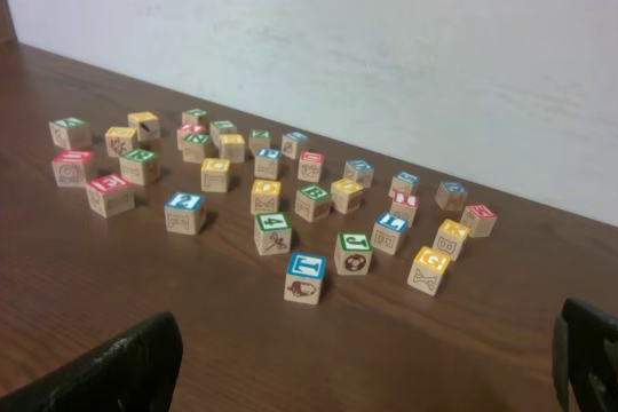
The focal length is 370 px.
Of the blue-edged cube at (308,264) or the yellow-faced cube at (429,264), which would a right-moving sweep hit last? -> the yellow-faced cube
If x were measured leftward from the right edge, which of the yellow-faced cube at (429,264) and the image centre would have the higher x, the object or the centre? -> the centre
